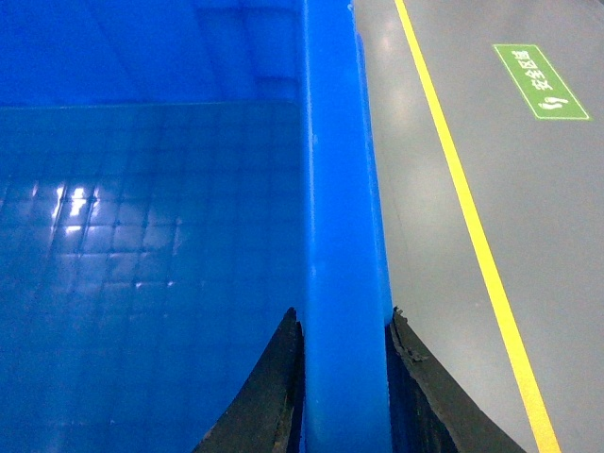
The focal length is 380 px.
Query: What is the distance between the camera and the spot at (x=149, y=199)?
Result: Roughly 26.7 cm.
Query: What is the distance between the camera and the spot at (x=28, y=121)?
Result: Roughly 29.0 cm.
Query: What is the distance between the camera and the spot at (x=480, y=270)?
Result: Roughly 120.1 cm.
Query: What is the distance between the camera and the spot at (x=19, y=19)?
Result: Roughly 21.8 cm.
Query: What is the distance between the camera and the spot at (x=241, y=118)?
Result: Roughly 27.6 cm.
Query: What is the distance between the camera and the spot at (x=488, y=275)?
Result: Roughly 119.3 cm.
